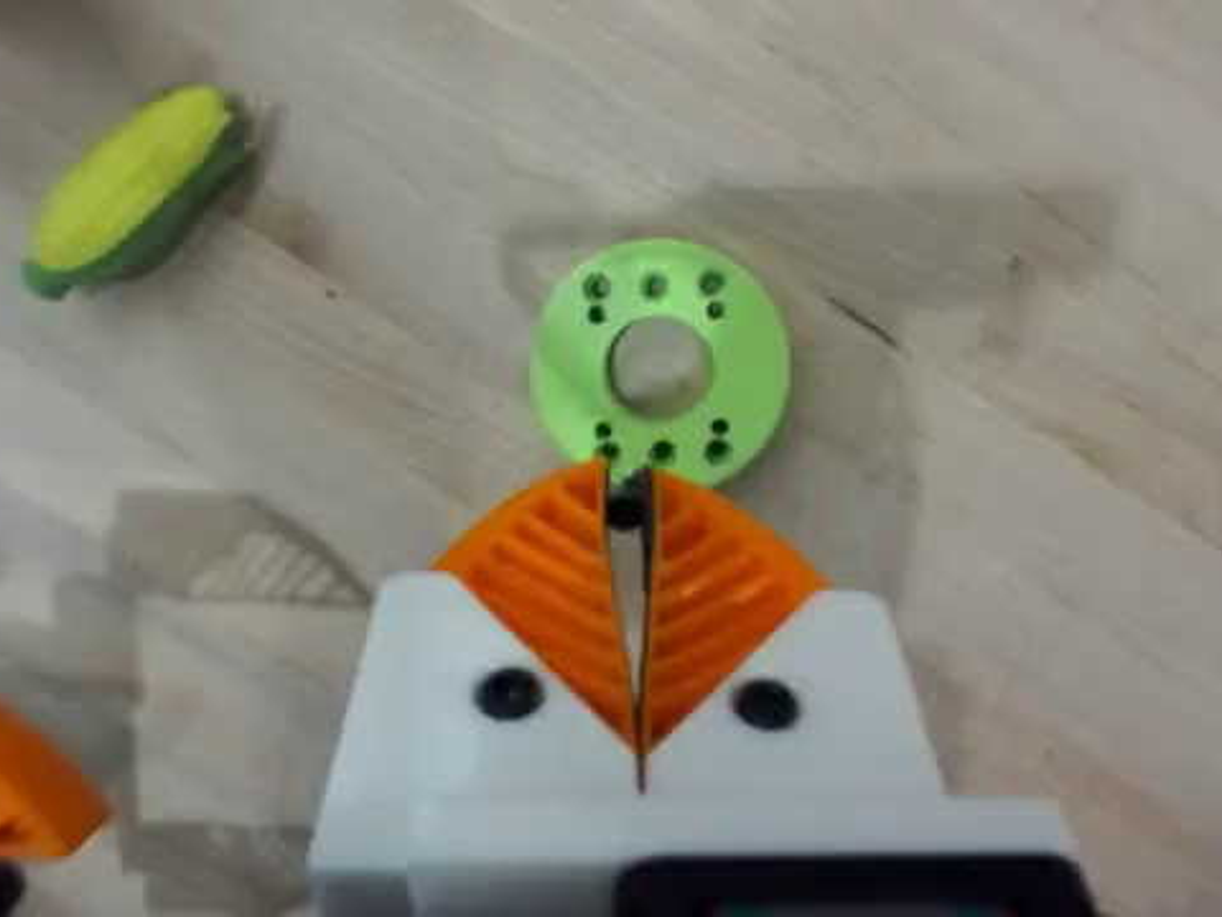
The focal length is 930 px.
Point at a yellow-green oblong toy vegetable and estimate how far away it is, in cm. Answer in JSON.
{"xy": [120, 212], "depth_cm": 31.1}
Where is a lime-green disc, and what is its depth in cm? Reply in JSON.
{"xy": [658, 278], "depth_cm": 31.8}
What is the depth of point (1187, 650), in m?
0.34
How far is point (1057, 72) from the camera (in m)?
0.31
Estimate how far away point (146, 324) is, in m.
0.35
